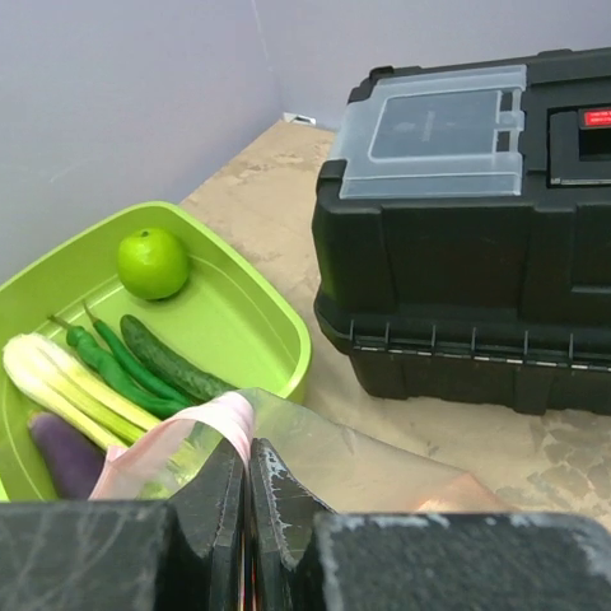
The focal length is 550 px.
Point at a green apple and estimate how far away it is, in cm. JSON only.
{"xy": [153, 264], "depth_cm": 59.8}
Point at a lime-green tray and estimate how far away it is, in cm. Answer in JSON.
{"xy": [241, 318], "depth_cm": 57.8}
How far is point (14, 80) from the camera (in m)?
0.587
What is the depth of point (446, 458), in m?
0.428
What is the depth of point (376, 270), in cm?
35.4
